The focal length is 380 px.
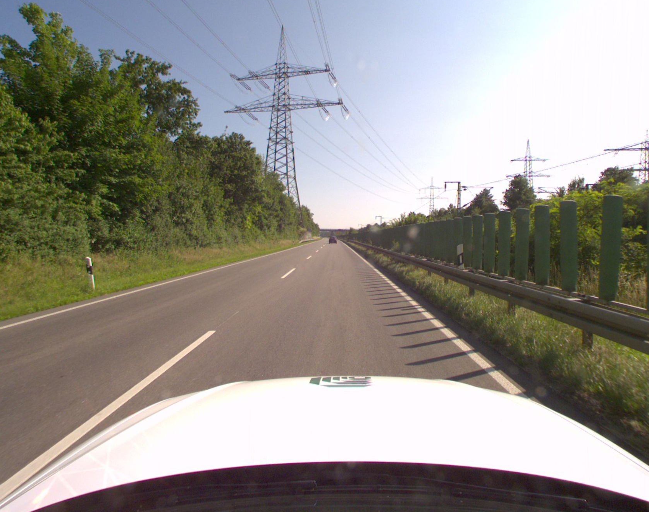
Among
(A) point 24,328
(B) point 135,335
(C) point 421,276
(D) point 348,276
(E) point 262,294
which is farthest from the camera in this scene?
(D) point 348,276

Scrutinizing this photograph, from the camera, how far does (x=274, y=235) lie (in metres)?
59.9

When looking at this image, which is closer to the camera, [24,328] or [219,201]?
[24,328]

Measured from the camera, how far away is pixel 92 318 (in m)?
7.53

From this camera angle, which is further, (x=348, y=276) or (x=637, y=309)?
(x=348, y=276)

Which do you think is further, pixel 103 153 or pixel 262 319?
pixel 103 153

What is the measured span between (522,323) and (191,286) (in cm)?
953

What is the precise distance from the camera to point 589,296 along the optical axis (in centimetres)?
456

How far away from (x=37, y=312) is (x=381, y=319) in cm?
721

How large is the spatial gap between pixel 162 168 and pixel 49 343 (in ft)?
50.1

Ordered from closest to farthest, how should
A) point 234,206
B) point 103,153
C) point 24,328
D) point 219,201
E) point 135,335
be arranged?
point 135,335 → point 24,328 → point 103,153 → point 219,201 → point 234,206

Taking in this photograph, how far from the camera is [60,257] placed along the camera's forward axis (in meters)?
13.7

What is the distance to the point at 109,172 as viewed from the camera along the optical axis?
63.4 ft

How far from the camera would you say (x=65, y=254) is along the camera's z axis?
14048 mm

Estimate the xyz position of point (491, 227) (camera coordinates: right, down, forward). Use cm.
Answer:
(341, -59, 757)

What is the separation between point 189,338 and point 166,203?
17.7 meters

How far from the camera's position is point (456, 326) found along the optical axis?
629 centimetres

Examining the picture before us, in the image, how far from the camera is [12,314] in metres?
7.75

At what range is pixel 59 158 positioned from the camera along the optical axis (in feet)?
47.0

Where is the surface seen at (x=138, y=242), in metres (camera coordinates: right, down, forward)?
(-9.27, -0.73, 19.01)

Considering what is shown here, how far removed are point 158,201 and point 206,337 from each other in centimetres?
1735

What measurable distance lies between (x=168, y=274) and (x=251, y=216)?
107 ft

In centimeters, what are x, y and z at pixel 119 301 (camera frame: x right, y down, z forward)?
(-506, 109, 953)
